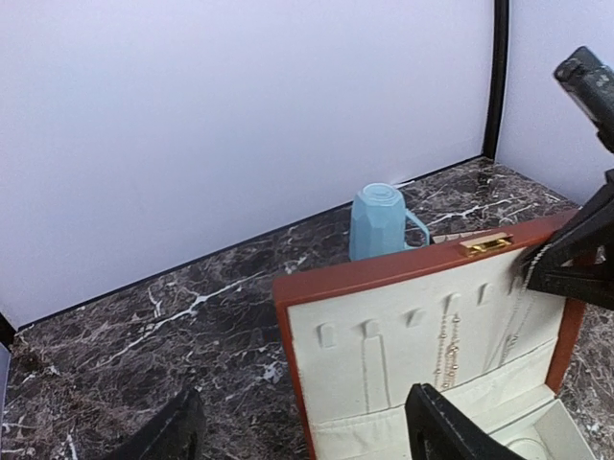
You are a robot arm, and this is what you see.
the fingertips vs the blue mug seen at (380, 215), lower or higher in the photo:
Lower.
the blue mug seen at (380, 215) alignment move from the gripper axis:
0.10 m right; 0.06 m down.
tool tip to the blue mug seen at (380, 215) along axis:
0.32 m.
